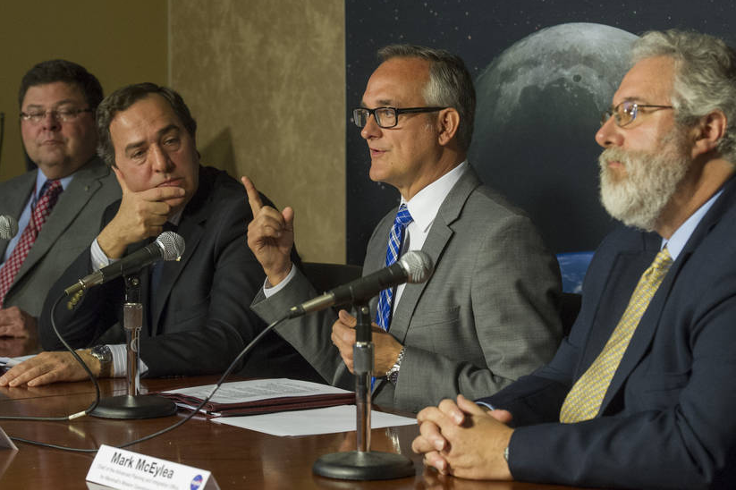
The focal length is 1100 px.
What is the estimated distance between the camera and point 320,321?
9.62ft

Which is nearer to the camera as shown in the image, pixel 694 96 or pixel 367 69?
pixel 694 96

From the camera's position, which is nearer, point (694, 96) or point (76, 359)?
point (694, 96)

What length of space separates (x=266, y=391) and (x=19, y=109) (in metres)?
3.52

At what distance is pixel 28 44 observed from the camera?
554 cm

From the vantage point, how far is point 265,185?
497cm

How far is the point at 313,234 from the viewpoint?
185 inches

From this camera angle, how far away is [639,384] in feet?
6.16

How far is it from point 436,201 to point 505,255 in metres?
0.34

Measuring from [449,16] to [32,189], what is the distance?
188cm

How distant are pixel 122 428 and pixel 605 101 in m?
1.77

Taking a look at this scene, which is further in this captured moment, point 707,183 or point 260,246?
point 260,246

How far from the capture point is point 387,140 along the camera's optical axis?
9.70ft

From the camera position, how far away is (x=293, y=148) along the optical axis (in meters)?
4.78

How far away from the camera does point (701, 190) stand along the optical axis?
2035 millimetres

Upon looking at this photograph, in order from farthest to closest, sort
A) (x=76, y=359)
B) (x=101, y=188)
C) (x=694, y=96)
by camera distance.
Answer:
(x=101, y=188) → (x=76, y=359) → (x=694, y=96)

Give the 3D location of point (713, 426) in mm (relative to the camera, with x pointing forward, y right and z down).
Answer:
(1641, 513, 270)

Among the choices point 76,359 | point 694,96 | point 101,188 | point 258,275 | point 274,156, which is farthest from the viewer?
point 274,156

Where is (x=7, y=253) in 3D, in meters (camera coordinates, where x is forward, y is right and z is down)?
(4.34, -1.42, 0.03)

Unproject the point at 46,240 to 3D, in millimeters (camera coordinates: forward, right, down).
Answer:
(4075, -1187, -18)

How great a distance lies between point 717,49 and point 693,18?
39.2 inches

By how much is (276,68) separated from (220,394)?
2673 millimetres

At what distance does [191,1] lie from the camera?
5508 mm
